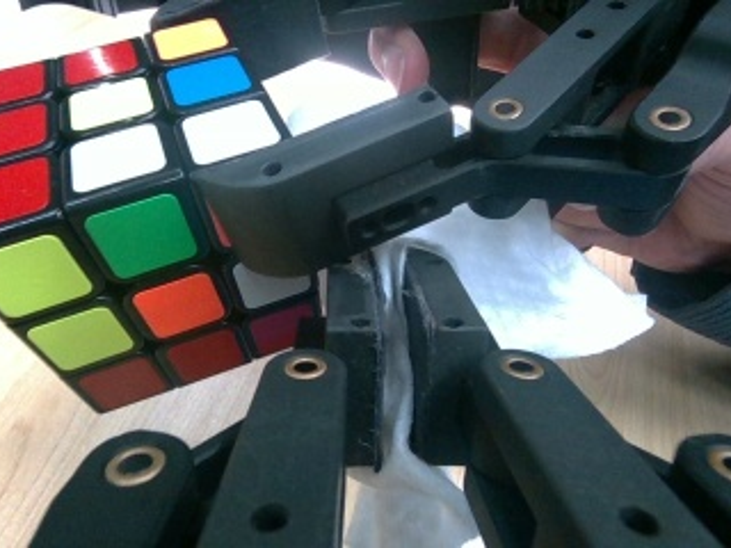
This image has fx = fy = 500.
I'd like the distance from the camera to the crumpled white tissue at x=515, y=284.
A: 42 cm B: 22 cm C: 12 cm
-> C
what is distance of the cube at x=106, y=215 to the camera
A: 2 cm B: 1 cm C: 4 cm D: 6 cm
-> D
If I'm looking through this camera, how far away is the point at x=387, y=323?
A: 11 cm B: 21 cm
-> A
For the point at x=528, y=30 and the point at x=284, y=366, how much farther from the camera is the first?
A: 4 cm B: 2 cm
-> A
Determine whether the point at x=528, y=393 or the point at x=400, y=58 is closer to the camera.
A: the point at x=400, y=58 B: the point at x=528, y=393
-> B
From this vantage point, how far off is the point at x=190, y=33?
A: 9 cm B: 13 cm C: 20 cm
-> A
